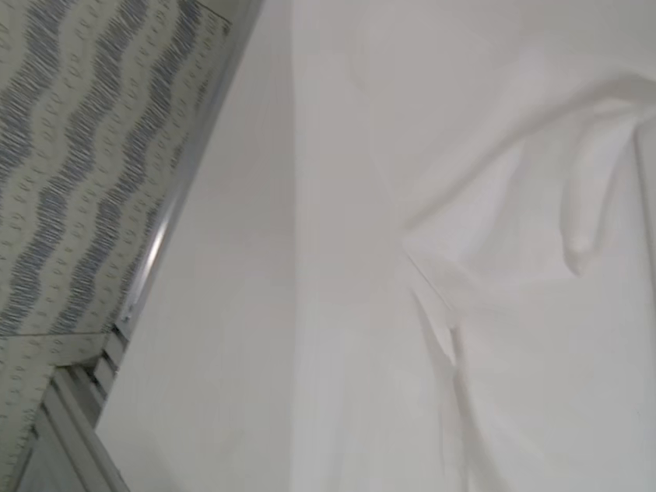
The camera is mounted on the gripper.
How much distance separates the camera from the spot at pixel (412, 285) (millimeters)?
approximately 326 millimeters
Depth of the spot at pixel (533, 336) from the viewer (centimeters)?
approximately 27.8 centimeters
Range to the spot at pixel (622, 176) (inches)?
approximately 10.2 inches
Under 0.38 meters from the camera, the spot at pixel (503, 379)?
yes
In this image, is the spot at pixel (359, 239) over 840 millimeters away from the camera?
no
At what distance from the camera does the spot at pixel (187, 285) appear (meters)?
approximately 0.463 meters
